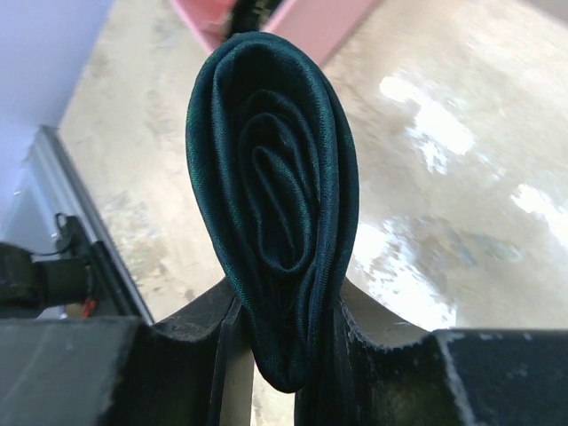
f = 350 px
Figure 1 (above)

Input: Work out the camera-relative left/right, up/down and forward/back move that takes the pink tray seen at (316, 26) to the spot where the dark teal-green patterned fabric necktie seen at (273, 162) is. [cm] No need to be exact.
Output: left: 2 centimetres, down: 13 centimetres, back: 15 centimetres
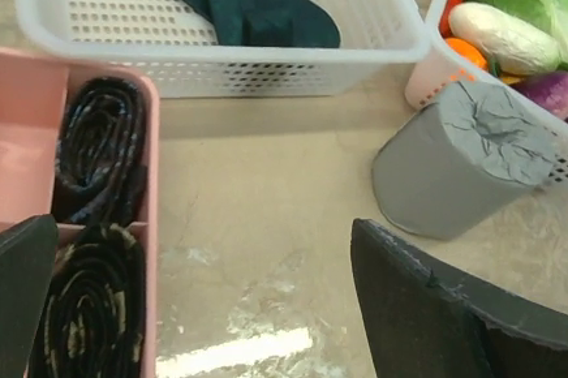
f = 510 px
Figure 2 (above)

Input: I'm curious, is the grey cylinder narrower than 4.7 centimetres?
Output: no
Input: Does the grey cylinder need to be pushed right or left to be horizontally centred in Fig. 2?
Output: left
